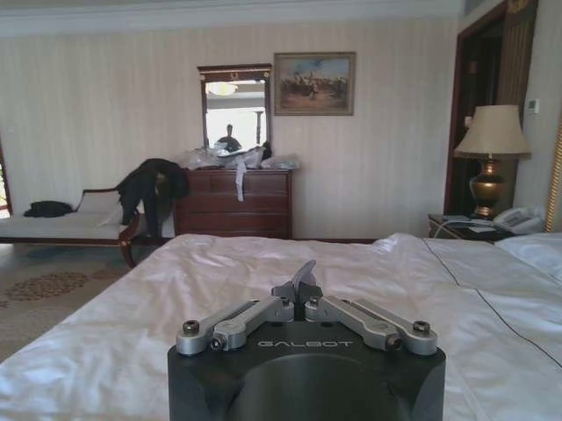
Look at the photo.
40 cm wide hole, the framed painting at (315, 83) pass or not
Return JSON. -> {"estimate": false}
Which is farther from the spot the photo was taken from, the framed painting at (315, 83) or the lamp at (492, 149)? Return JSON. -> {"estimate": "framed painting"}
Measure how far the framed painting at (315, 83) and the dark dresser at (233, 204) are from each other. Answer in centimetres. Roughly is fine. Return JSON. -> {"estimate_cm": 149}
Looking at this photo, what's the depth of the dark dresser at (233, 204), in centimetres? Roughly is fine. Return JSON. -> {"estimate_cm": 331}
